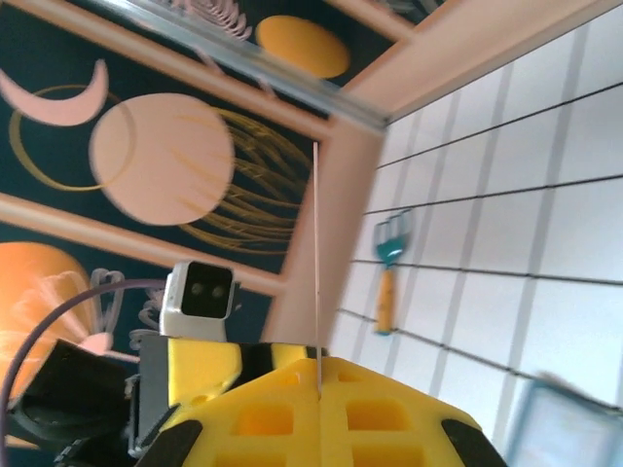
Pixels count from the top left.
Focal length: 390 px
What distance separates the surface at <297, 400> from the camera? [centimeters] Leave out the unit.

7.0

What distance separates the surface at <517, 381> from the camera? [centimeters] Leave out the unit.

37.8

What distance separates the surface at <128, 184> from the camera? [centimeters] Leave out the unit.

69.9

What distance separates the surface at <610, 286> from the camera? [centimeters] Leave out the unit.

32.8

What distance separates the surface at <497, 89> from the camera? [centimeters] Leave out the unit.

53.4

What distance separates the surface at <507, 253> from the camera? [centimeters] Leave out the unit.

43.7

